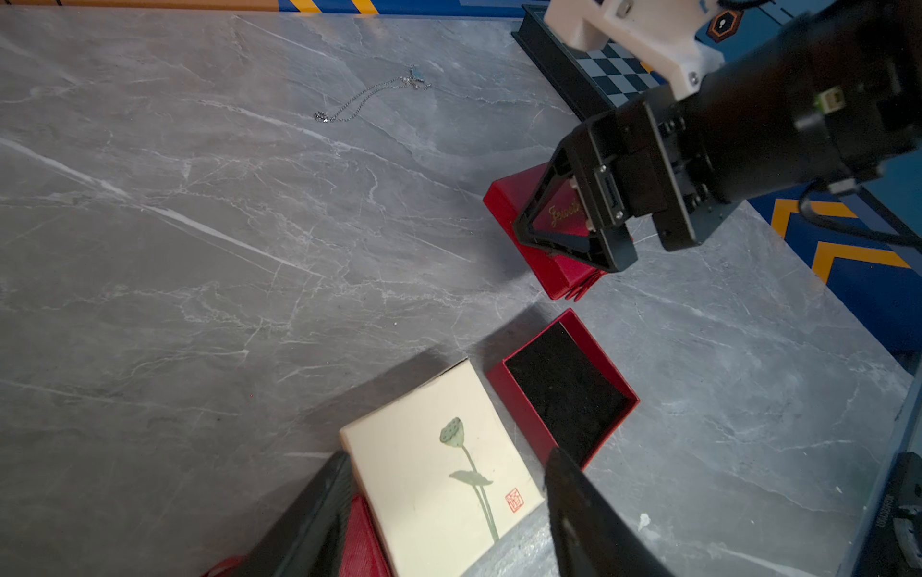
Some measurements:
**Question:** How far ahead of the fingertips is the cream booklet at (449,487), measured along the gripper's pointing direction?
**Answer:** Around 48 mm.

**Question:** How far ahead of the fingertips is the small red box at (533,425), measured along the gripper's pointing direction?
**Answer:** Around 98 mm.

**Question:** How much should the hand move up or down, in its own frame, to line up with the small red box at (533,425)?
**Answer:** Down 98 mm.

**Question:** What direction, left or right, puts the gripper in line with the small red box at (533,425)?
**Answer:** Right.

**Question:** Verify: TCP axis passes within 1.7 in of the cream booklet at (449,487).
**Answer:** No.

